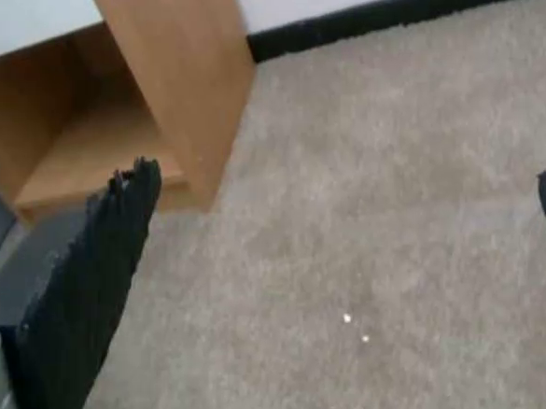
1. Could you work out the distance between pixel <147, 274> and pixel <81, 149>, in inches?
11.0 inches
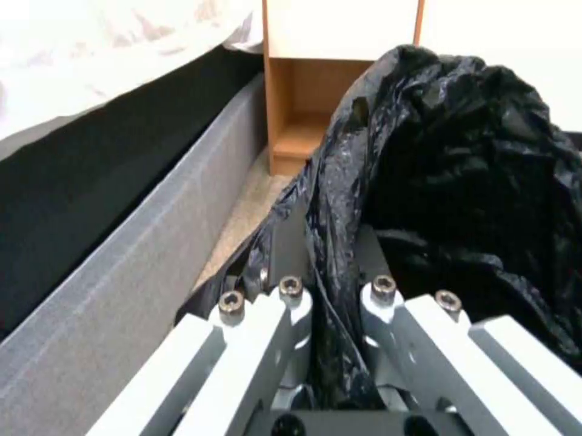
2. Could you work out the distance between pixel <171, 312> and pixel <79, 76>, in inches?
13.6 inches
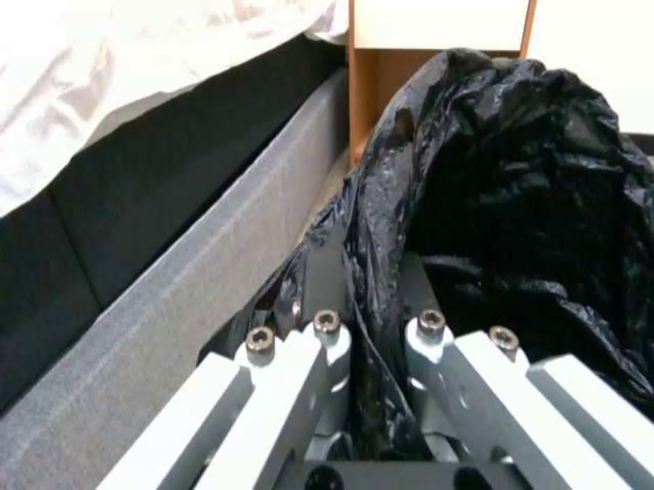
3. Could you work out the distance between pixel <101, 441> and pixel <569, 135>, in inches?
17.8 inches
